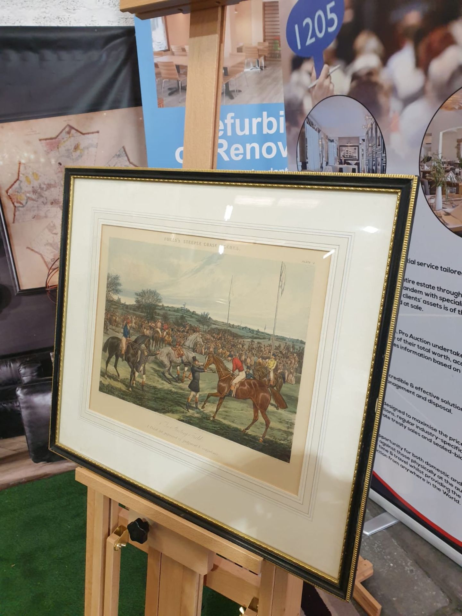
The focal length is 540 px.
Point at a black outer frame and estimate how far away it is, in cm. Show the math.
Location: (379, 349)
Opposite edges: (244, 174), (278, 565)
Apparent size = √((278 − 244)² + (565 − 174)²) = 392 px
Actual size ≈ 65.2 cm
Distance = focal length × actual size ÷ apparent size = 540 × 65.2 ÷ 392 = 89.8 cm
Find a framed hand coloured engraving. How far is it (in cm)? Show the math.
Location: (232, 349)
Opposite edges: (180, 170), (303, 577)
Apparent size = √((303 − 180)² + (577 − 170)²) = 425 px
Actual size ≈ 78.3 cm
Distance = focal length × actual size ÷ apparent size = 540 × 78.3 ÷ 425 = 99.5 cm
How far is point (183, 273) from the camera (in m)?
1.061
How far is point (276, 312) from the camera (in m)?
0.959
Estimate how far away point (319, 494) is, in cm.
92.4
